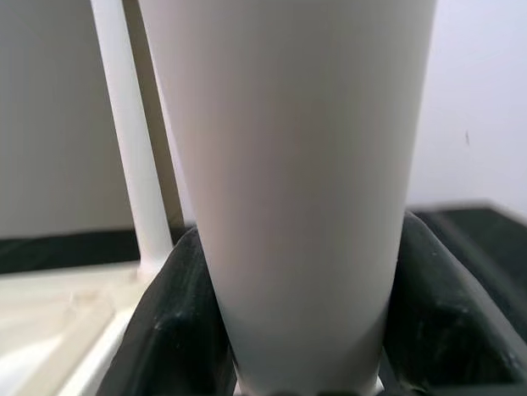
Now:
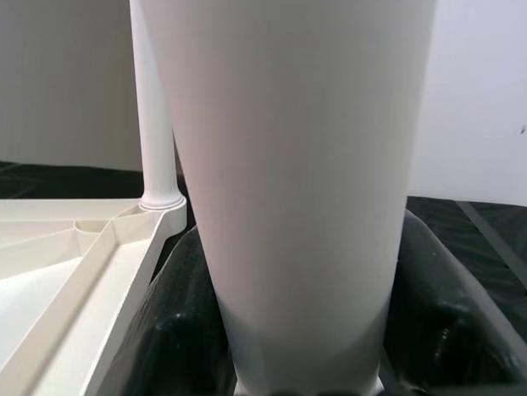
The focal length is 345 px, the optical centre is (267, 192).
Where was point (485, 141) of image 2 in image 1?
[421, 144]
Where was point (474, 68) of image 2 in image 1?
hidden
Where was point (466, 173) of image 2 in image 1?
[413, 174]
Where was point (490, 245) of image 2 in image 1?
[440, 231]
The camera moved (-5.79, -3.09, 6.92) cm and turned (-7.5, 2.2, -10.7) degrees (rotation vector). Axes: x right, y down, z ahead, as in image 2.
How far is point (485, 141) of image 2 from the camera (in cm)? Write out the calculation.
In image 1: (421, 144)
Lens distortion: small
With the camera's turn undone = (421, 144) rotated by (7.5, -2.2, 10.7) degrees = (419, 127)
Disparity in x = 419 - 485 = -66 px
Pixels from centre = 419 - 267 = 152 px
Depth = (focal length * move right - pixels from centre * move ahead) / disparity = (345 * (-5.79) - 152 * 6.92) / (-66) = (-1997.55 - 1051.84) / (-66) = -3049.39 / (-66) = 46.2 cm
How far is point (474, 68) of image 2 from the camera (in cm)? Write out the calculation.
In image 1: hidden, so can't triangulate
Depth by eye: about 43.6 cm
